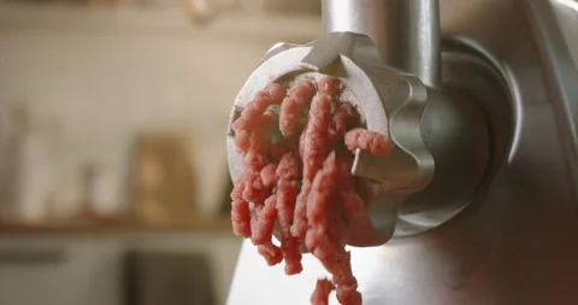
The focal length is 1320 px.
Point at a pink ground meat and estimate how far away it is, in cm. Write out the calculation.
Location: (367, 141)
Opposite edges: (346, 136), (391, 147)
Apparent span = √((391 − 346)² + (147 − 136)²) = 46 px
Real span ≈ 1.6 cm
Depth = focal length × real span / apparent span = 1320 × 1.6 / 46 = 45.9 cm
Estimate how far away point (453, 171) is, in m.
0.504
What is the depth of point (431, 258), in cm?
51.6
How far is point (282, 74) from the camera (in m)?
0.484
